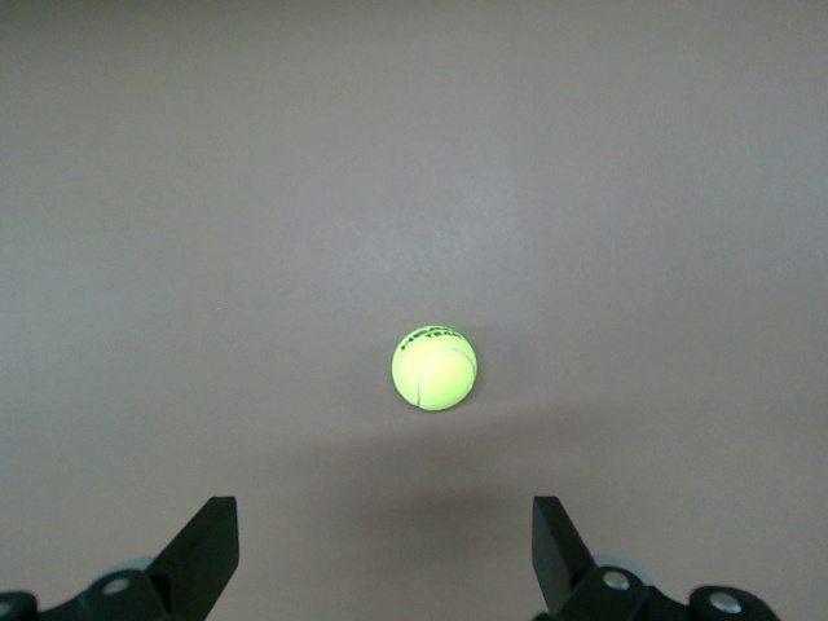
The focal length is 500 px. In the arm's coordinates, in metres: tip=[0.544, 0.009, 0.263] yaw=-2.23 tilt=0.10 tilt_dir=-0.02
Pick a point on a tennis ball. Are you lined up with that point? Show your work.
Tennis ball: at (435, 361)
Where the gripper would land: (421, 395)
Offset right in the picture ≈ 0.011 m
Offset up in the picture ≈ 0.026 m
Picture right, in the arm's axes = (cos(yaw), sin(yaw)) = (cos(-2.23), sin(-2.23)) = (-0.612, -0.790)
Picture up, in the arm's axes = (-sin(yaw), cos(yaw)) = (0.790, -0.612)
Move = offset right * picture right + offset up * picture up = 0.011 * (-0.612, -0.790) + 0.026 * (0.790, -0.612) = (0.014, -0.025) m
Goal = tip + move = (0.544, 0.009) + (0.014, -0.025) = (0.558, -0.016) m
Length of the move = sqrt(0.014^2 + (-0.025)^2) = 0.029 m
Lined up (within 0.02 m)? 0.029 >= 0.02, so no
